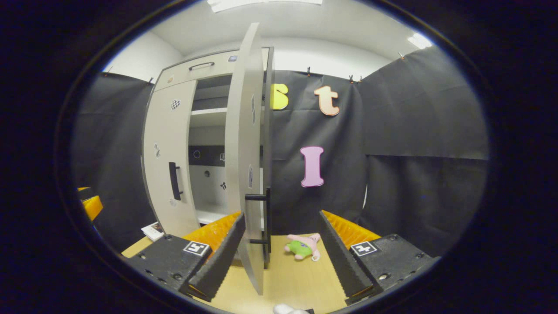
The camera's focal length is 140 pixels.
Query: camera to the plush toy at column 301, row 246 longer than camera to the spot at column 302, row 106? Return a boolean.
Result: False
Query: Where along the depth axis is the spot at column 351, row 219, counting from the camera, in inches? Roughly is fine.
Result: 28 in
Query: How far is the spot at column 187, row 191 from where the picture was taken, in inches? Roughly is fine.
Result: 8 in
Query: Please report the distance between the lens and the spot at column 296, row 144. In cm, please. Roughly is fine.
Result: 62 cm
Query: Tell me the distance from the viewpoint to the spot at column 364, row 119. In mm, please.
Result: 637 mm
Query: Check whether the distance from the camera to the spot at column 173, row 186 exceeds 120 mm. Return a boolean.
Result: True
